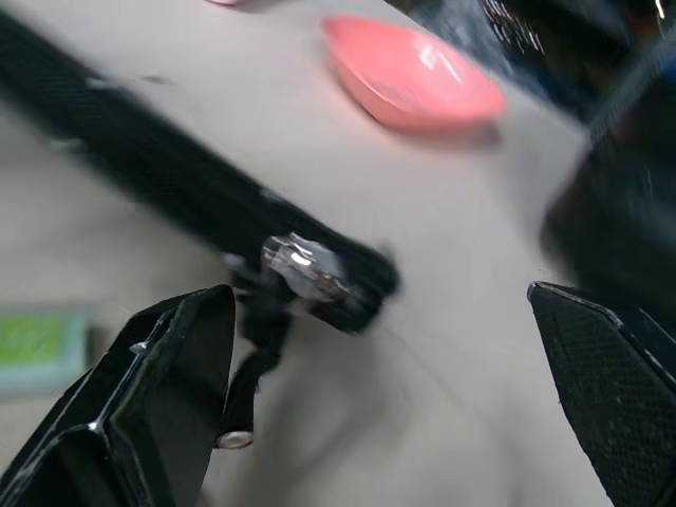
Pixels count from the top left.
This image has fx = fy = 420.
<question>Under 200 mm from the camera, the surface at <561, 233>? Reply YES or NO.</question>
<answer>NO</answer>
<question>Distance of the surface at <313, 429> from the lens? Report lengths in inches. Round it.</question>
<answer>6 in</answer>
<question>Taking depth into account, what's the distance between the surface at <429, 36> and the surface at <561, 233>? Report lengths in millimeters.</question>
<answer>239 mm</answer>
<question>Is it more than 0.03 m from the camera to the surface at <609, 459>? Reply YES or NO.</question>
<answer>YES</answer>
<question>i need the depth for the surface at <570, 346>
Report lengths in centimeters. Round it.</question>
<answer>8 cm</answer>
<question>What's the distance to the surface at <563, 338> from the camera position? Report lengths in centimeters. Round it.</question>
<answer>9 cm</answer>
